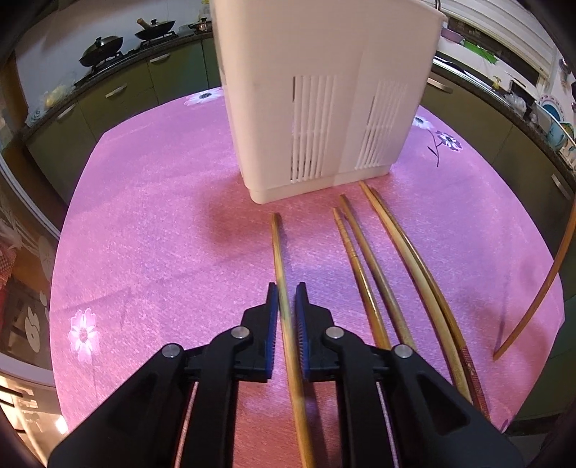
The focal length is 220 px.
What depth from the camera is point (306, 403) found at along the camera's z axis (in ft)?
0.309

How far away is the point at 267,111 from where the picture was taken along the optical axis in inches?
3.98

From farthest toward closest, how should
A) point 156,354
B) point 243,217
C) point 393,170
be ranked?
1. point 393,170
2. point 243,217
3. point 156,354

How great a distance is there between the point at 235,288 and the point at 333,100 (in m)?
0.125

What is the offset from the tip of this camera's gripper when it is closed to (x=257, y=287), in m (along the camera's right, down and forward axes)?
(-0.017, -0.004, 0.002)

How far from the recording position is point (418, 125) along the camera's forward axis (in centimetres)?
25.8

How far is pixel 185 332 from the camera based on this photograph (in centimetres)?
11.5

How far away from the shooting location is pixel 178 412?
45mm

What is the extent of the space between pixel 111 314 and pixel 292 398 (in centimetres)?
13.4

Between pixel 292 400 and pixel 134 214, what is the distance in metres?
0.188

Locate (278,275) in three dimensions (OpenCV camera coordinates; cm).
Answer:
(-0.5, 2.4, 13.3)

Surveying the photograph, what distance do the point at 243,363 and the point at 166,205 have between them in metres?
0.151

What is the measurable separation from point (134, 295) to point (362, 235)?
0.546 feet

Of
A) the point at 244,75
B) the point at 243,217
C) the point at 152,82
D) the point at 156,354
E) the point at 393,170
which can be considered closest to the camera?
the point at 156,354

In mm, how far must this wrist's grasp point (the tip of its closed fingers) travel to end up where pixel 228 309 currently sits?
36

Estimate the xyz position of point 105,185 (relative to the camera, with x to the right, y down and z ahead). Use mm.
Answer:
(-209, -59, 188)

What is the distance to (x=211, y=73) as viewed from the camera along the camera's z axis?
1.153 m

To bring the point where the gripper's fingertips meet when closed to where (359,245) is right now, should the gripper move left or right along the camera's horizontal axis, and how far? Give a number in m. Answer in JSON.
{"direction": "right", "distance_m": 0.051}

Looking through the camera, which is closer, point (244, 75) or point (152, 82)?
point (244, 75)

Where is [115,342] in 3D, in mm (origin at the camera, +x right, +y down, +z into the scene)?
(-117, 72, 104)

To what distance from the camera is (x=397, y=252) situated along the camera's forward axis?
14.5 centimetres

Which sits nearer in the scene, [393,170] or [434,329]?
[434,329]

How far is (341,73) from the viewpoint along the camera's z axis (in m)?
0.091

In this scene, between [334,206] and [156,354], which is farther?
[334,206]

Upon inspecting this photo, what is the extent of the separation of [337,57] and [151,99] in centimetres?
147.7

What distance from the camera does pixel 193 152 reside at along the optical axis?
20.8 cm

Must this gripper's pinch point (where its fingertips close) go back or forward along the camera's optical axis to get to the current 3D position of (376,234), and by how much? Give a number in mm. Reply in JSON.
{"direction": "forward", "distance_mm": 22}
